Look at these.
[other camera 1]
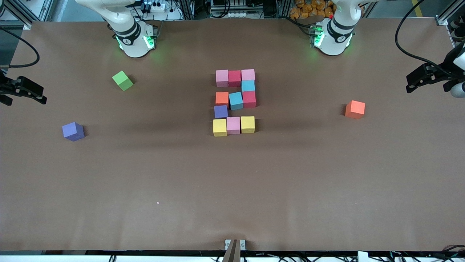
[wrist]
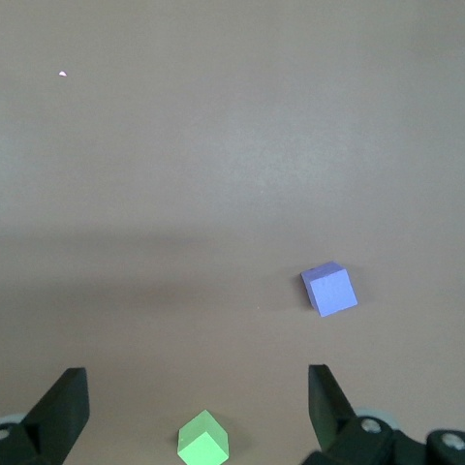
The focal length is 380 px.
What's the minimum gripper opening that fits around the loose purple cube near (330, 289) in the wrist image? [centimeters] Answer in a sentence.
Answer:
Side to side, the width of the loose purple cube near (330, 289) in the wrist image is about 6.6 centimetres.
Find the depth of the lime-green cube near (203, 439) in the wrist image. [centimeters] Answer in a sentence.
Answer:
Measured from the camera, the lime-green cube near (203, 439) in the wrist image is 58.9 centimetres away.
